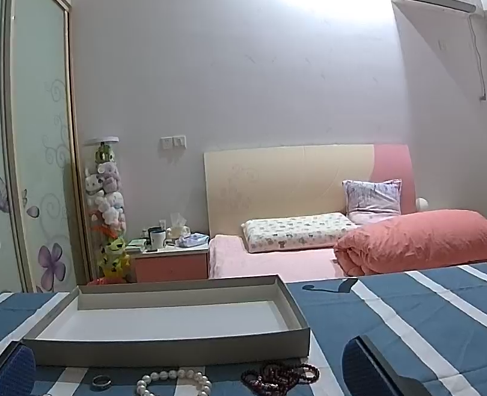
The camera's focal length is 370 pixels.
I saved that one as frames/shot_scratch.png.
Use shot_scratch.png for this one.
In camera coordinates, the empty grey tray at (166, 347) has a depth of 0.35 metres.
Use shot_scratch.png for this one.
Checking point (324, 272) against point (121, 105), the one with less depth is point (324, 272).
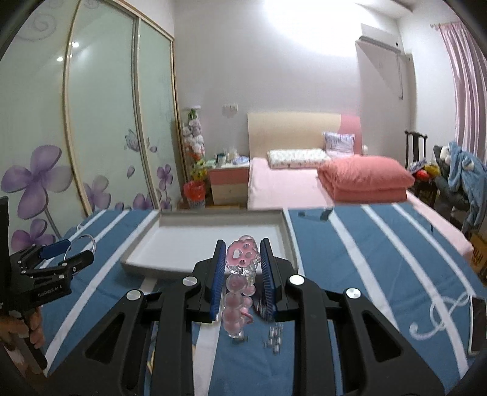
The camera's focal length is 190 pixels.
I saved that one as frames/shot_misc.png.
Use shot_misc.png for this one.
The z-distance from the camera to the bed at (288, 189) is 1.39 metres.
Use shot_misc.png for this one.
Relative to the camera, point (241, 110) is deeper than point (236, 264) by 1.97 metres.
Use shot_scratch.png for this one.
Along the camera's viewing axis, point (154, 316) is 0.50 metres out.
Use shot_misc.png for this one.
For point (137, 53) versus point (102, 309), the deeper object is point (137, 53).
